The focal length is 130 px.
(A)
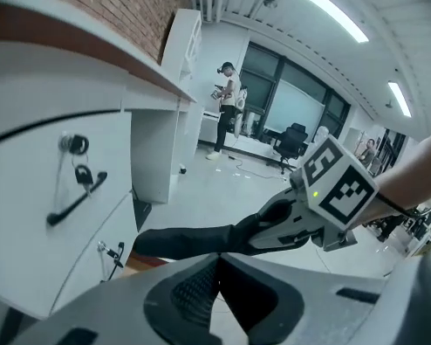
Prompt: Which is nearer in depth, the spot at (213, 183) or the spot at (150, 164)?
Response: The spot at (150, 164)

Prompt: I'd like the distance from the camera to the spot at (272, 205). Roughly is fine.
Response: ~0.2 meters

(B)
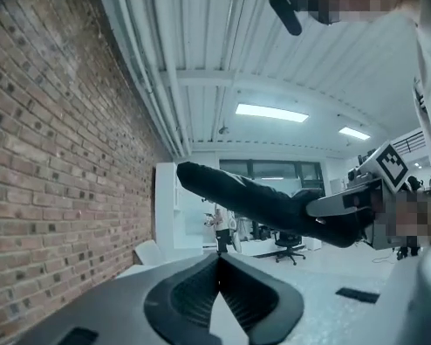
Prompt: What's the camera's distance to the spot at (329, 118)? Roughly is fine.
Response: ~2.3 meters

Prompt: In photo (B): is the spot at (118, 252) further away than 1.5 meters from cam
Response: No

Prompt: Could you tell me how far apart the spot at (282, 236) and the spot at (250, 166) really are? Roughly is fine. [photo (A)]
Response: ~2.3 meters

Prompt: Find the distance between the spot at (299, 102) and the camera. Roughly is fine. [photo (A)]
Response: ~2.9 meters

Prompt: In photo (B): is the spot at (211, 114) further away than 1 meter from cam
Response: Yes

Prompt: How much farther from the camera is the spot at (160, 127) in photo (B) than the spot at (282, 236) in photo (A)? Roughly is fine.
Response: 1.9 meters

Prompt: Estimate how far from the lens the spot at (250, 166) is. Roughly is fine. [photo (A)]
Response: ~2.4 meters

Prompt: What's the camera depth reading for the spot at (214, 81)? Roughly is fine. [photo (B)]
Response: ~1.5 meters

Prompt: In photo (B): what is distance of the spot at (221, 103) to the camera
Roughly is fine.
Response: ~2.1 meters

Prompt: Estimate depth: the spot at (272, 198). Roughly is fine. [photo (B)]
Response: ~0.2 meters

